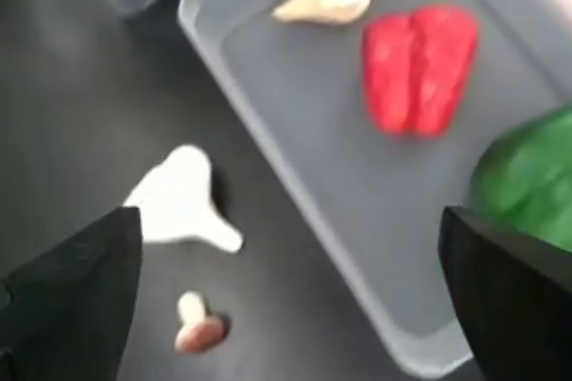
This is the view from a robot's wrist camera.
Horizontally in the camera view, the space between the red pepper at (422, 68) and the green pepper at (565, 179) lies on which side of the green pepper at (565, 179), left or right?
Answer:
Left.
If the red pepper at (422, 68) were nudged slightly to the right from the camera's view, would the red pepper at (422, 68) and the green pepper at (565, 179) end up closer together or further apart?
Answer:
Closer together.
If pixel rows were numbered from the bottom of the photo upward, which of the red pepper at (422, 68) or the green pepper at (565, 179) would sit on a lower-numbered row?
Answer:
The green pepper.
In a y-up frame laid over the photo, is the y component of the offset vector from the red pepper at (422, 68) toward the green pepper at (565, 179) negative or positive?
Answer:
Negative.
